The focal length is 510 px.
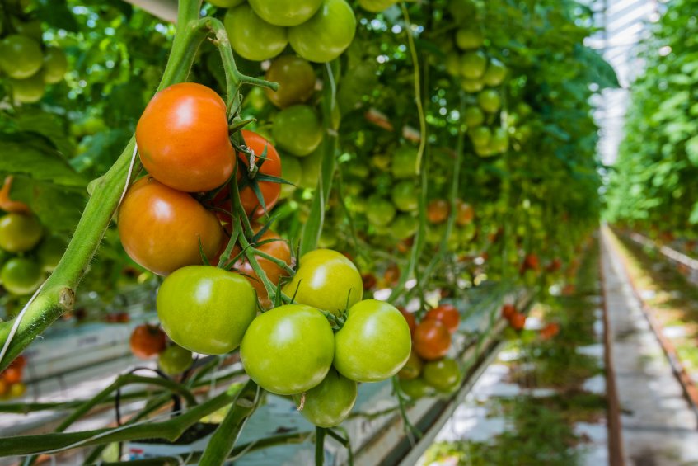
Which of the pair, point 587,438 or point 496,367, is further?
point 496,367

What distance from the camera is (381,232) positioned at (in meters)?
1.37

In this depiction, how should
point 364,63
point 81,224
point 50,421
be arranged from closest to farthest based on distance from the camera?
1. point 81,224
2. point 364,63
3. point 50,421

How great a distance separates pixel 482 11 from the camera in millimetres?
1062

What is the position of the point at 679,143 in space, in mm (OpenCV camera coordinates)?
(2771, -753, 4277)

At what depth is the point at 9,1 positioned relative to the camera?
78cm

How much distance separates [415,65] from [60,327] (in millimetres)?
3135

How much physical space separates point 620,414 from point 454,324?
3191mm

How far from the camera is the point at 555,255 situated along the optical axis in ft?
13.4

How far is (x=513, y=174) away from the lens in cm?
193

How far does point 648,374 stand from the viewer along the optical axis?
4.49 m

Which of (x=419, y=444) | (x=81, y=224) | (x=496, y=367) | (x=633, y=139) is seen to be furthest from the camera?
(x=633, y=139)

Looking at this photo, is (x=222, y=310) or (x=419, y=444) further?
(x=419, y=444)

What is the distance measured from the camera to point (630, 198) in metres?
11.9

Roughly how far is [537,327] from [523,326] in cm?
437

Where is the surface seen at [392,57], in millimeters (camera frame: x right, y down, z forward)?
(104, -417, 1212)

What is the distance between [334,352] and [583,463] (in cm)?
303

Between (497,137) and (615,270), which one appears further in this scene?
(615,270)

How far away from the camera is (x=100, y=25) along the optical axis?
1200mm

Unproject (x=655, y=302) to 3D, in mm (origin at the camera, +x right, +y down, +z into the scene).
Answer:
(4298, 971, 7152)

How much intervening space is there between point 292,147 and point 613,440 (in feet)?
10.3

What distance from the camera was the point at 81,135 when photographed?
150 centimetres

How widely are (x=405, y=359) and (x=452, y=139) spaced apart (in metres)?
1.24
